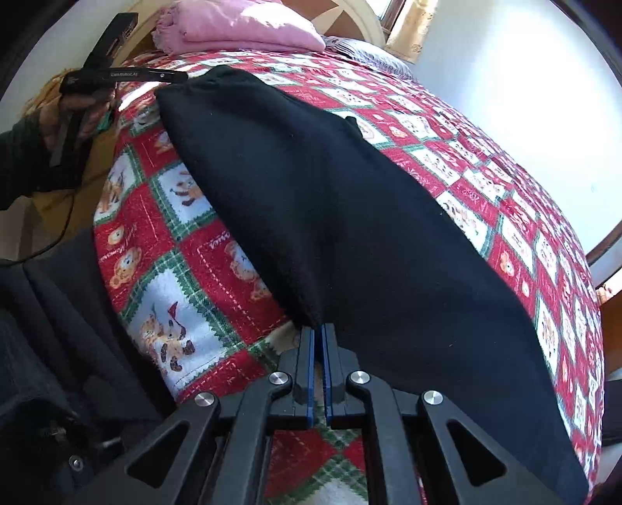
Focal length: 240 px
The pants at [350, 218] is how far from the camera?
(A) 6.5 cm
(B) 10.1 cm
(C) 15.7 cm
C
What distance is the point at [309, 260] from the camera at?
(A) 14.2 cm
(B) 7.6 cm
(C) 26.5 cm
A
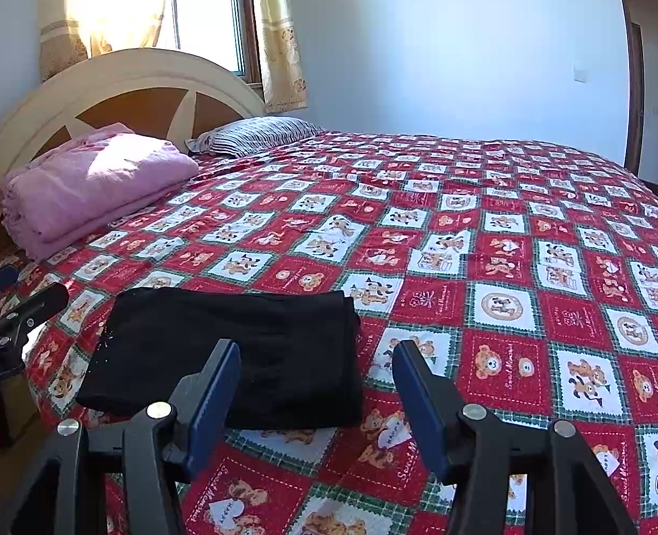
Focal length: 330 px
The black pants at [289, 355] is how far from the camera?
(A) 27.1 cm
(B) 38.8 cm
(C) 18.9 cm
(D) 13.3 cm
A
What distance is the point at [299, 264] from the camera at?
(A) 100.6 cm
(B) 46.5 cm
B
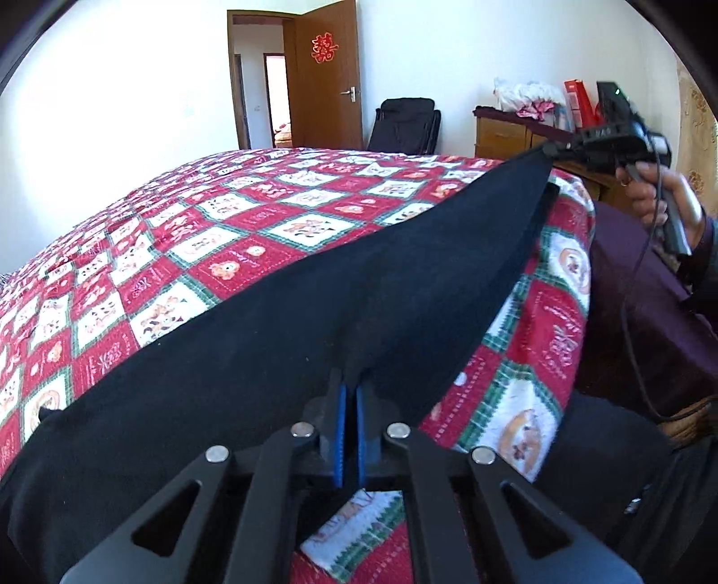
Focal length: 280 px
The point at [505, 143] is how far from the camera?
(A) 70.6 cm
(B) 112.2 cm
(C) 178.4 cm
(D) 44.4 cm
B
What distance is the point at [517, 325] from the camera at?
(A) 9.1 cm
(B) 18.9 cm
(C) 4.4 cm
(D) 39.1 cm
B
